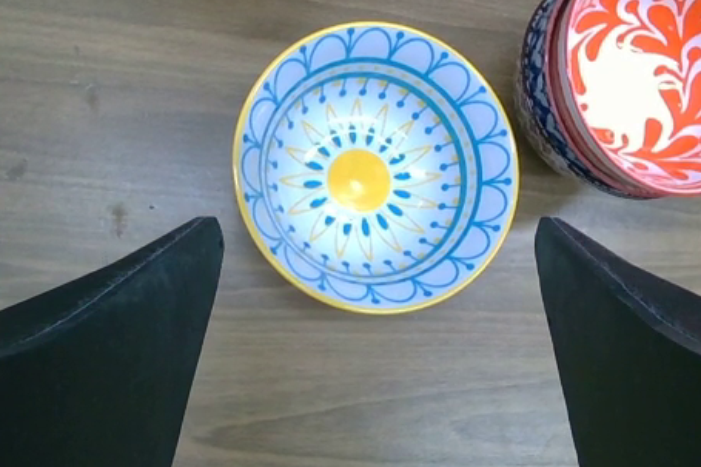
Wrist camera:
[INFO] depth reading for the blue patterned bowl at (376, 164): 29.3 centimetres
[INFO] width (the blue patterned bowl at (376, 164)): 12.1 centimetres
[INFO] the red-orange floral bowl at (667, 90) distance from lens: 31.4 centimetres
